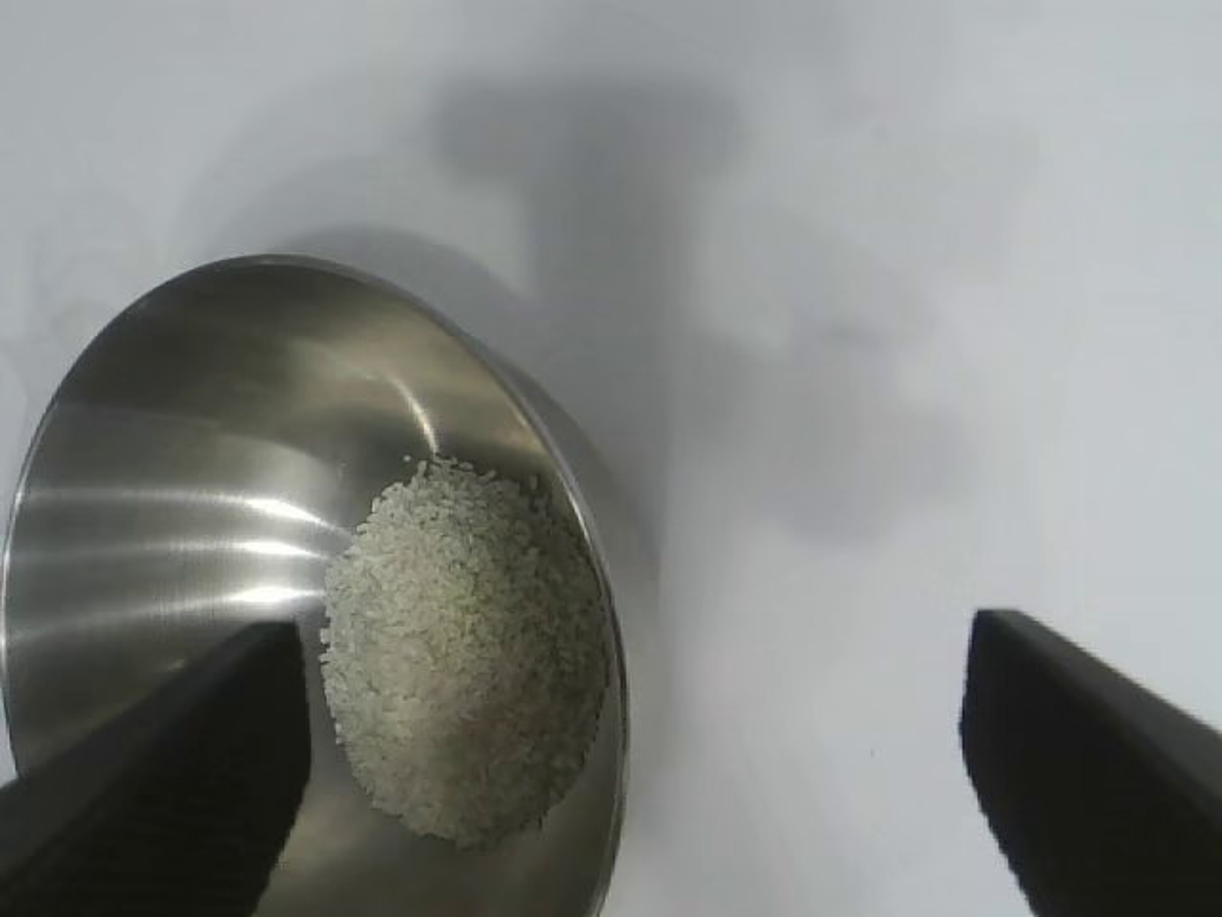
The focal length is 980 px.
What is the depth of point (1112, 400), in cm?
24.3
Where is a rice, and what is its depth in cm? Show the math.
Pixel: (459, 658)
Opposite edges: (426, 836), (498, 474)
Apparent span = √((498 - 426)² + (836 - 474)²) = 369 px
True span ≈ 11.2 cm
Distance = focal length × true span / apparent span = 980 × 11.2 / 369 = 29.7 cm
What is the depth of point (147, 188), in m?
0.37
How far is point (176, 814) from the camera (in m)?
0.09
